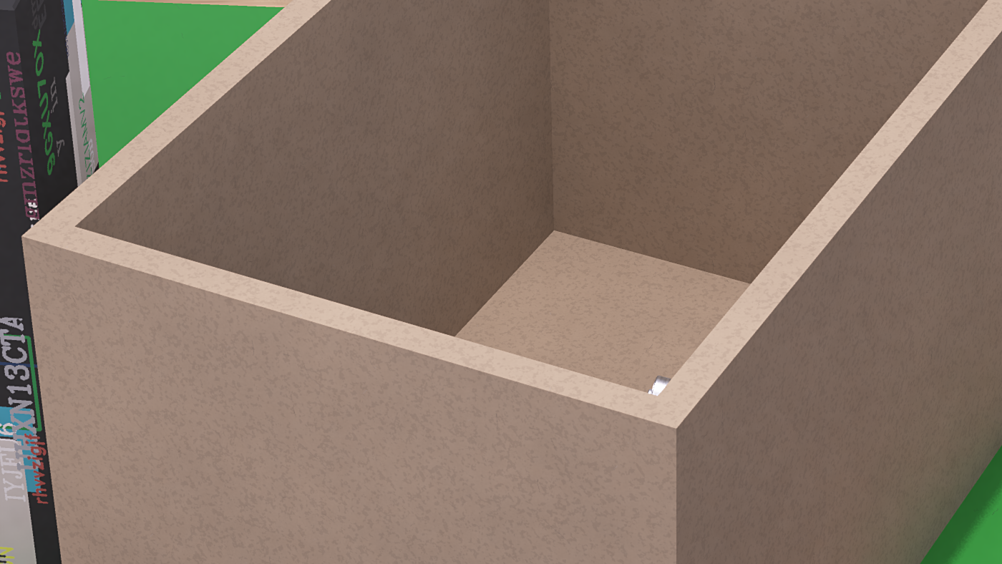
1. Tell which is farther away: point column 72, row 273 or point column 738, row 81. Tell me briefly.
Point column 738, row 81, by depth.
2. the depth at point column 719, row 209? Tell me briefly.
The depth is 123.1 centimetres.
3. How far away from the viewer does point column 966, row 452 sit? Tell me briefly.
I'd say 113.1 centimetres.
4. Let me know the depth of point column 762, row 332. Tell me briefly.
The camera is 93.3 centimetres from point column 762, row 332.
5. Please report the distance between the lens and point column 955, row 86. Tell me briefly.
It's roughly 102.7 centimetres from the lens.
